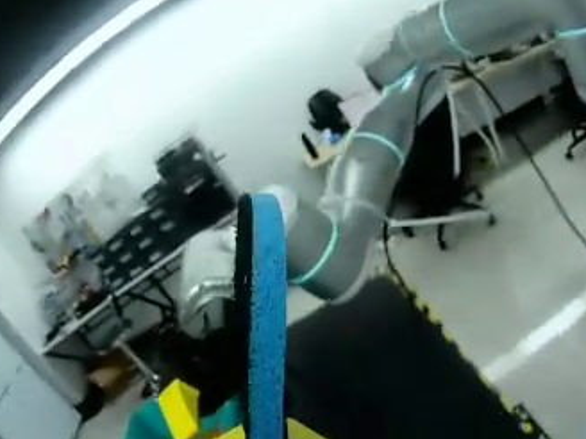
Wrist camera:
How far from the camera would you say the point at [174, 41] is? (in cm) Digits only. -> 279.7
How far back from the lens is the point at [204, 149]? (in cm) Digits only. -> 279.9
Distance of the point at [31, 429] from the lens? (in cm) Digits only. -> 216.2
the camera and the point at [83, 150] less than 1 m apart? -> No
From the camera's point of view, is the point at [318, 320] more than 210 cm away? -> No
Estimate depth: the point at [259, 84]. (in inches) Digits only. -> 117.3
